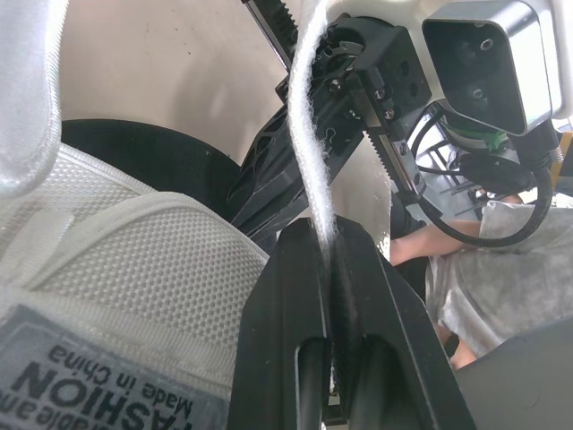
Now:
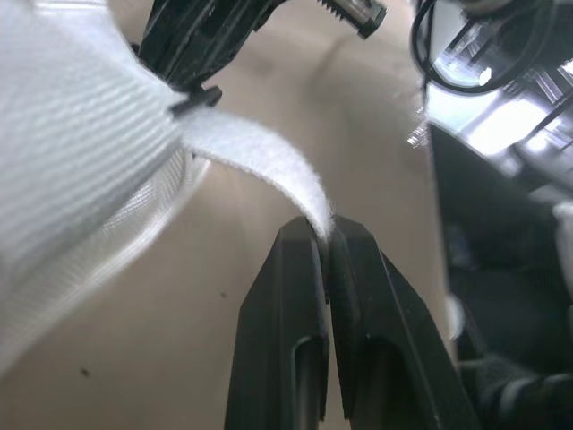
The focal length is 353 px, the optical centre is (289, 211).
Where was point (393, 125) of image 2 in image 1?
[373, 209]
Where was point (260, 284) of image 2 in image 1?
on the gripper
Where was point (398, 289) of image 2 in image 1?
on the gripper
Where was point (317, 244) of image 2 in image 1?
on the gripper
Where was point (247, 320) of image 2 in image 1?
on the gripper
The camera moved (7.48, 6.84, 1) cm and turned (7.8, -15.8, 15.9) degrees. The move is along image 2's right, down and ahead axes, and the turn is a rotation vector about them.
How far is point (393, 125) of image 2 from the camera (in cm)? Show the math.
In image 1: (373, 209)
Lens distortion: small
Without the rotation = (373, 209) rotated by (-7.8, 15.8, -15.9) degrees = (488, 219)
Shift in x = 488 - 393 = 95 px
Pixels from centre = 488 - 289 = 199 px
Depth = (focal length * move right - pixels from centre * move ahead) / shift = (353 * 7.48 - 199 * 1) / 95 = (2640.44 - 199) / 95 = 2441.44 / 95 = 25.7 cm
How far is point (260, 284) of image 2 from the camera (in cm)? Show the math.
In image 1: it moves with the camera, so can't triangulate
Depth by eye ~ 6.8 cm
